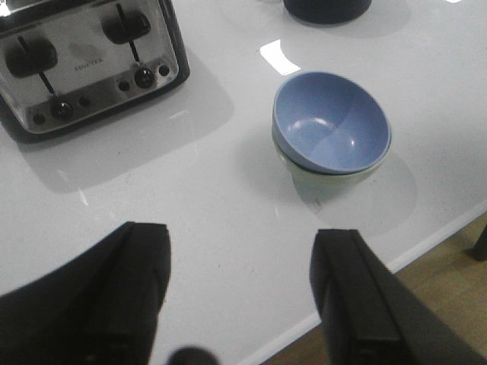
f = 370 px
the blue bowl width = 13 centimeters
